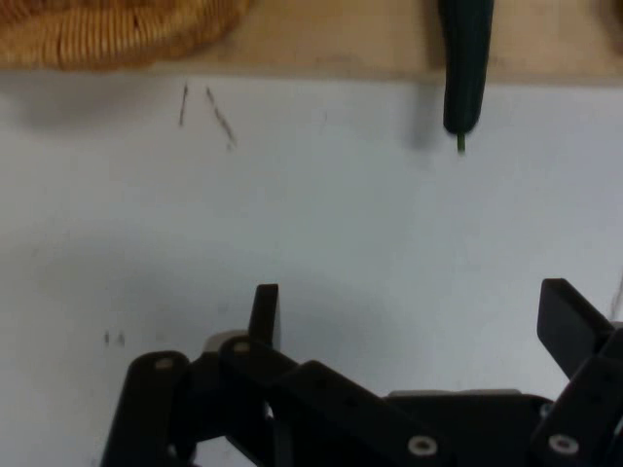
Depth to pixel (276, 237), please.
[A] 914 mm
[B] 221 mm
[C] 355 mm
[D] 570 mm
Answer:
[C] 355 mm
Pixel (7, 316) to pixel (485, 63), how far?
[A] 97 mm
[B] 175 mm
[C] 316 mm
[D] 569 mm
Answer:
[C] 316 mm
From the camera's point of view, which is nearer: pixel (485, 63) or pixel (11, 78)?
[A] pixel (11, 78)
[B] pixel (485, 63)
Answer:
[B] pixel (485, 63)
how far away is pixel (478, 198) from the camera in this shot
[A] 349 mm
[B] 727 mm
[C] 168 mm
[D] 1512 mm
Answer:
[A] 349 mm
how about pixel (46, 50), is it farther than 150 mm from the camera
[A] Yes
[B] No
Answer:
[A] Yes
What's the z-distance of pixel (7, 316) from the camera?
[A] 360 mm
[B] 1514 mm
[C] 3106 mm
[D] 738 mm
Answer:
[A] 360 mm
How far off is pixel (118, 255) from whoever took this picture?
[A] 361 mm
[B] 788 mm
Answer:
[A] 361 mm
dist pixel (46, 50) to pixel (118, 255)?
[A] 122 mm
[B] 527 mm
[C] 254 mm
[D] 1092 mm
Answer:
[A] 122 mm
